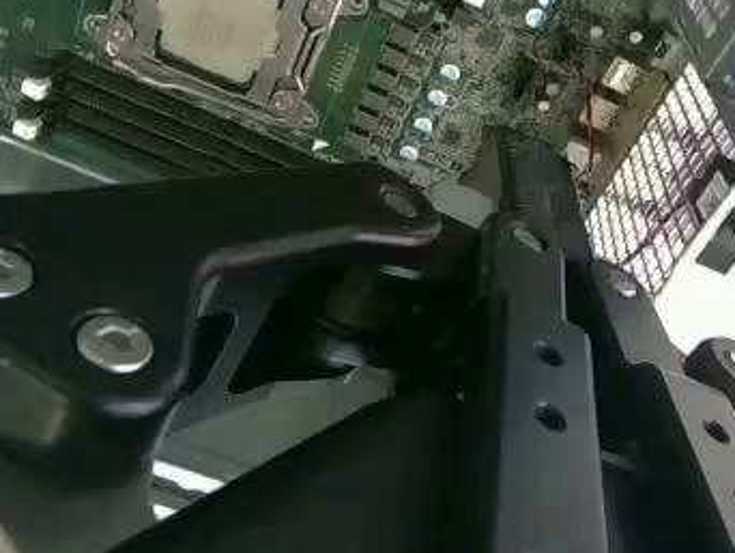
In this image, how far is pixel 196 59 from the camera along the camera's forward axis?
1.151ft

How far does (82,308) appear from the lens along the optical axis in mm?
79

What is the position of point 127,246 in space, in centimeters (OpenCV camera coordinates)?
(-2.4, -0.3, 8.8)

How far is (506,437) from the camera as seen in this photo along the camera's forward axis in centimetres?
7.9

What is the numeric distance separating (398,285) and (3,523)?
57mm

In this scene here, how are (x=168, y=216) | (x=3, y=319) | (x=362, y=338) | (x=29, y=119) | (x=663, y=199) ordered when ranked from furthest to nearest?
(x=29, y=119) > (x=663, y=199) > (x=362, y=338) > (x=168, y=216) > (x=3, y=319)

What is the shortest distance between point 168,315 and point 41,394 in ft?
0.047

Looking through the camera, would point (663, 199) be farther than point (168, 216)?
Yes

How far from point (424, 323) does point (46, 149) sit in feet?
1.031

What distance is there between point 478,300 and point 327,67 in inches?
10.34

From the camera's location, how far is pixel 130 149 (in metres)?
0.387

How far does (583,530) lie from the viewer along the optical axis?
0.238 ft

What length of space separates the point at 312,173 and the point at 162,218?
26 mm

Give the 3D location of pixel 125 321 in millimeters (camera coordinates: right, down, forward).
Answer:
(-22, 4, 80)

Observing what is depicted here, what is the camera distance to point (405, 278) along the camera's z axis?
114 mm

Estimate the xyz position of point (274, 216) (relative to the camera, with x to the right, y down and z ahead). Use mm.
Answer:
(-11, -7, 103)

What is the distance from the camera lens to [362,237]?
0.107 m

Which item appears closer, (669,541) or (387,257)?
(669,541)

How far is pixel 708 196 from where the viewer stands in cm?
21.5

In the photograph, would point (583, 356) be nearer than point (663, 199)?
Yes

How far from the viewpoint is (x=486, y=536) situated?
6.8 centimetres

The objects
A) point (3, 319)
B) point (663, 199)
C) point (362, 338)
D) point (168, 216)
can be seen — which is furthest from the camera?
point (663, 199)

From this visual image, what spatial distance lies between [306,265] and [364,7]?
0.836 feet
